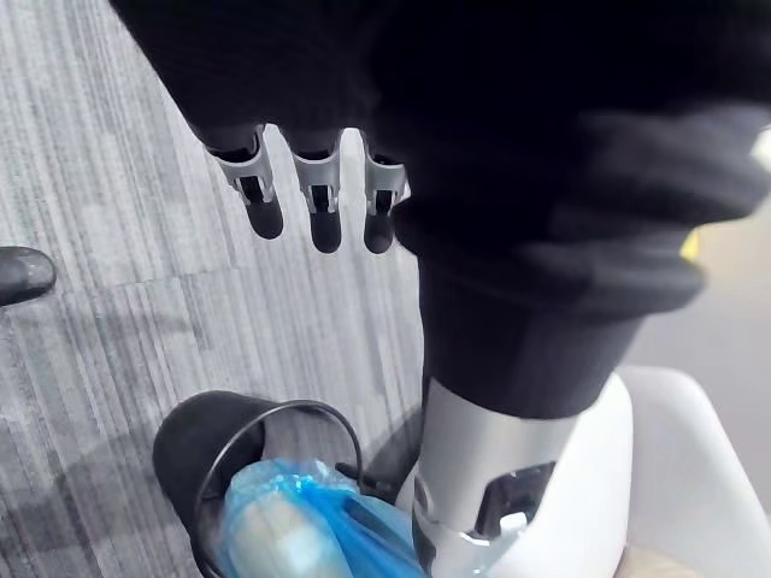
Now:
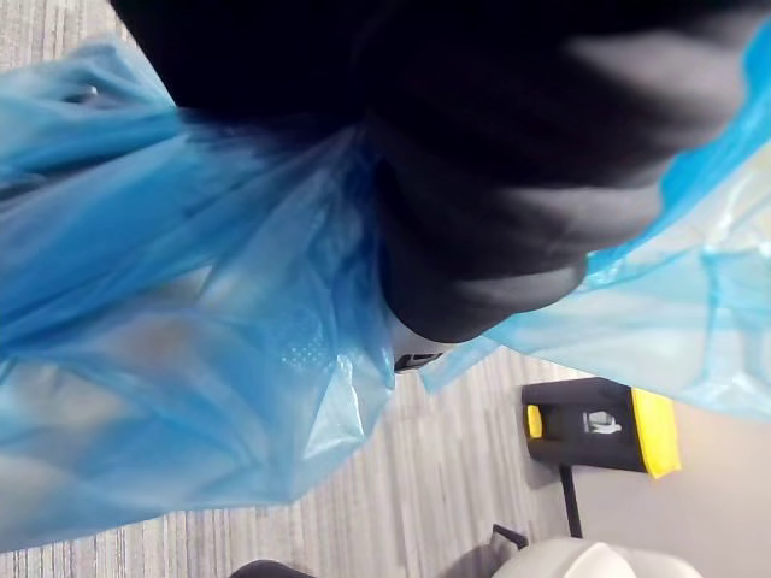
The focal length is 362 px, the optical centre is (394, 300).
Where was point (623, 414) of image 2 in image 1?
hidden
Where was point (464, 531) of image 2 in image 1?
hidden
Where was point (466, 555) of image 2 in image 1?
hidden
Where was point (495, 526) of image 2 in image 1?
hidden
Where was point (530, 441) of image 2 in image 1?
hidden
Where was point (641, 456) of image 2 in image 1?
hidden
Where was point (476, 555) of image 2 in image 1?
hidden
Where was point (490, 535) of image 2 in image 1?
hidden
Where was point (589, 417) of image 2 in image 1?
hidden
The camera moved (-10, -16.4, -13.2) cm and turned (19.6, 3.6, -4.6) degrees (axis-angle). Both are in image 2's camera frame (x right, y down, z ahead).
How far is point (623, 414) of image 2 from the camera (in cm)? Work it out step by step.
Same point in image 1: hidden, so can't triangulate
Depth by eye ≈ 122.1 cm
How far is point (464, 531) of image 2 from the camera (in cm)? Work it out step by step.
Same point in image 1: hidden, so can't triangulate
Depth by eye ≈ 102.6 cm
